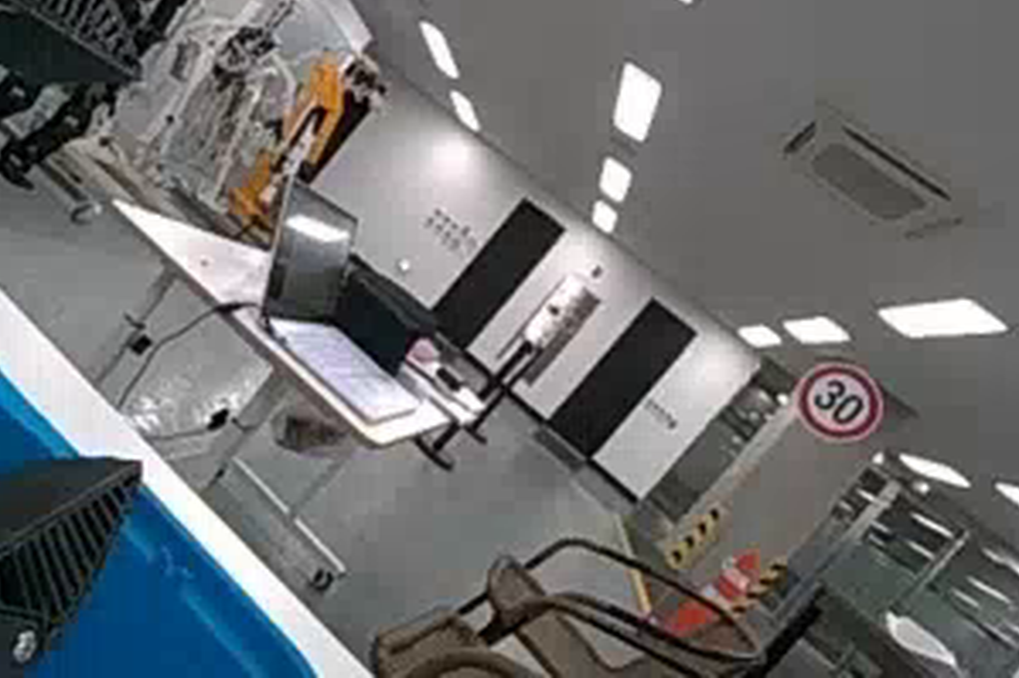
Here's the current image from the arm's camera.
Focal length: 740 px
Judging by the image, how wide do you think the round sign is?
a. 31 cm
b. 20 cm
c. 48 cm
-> c. 48 cm
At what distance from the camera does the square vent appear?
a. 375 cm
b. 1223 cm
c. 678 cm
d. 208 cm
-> a. 375 cm
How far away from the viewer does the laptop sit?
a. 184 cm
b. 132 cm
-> b. 132 cm
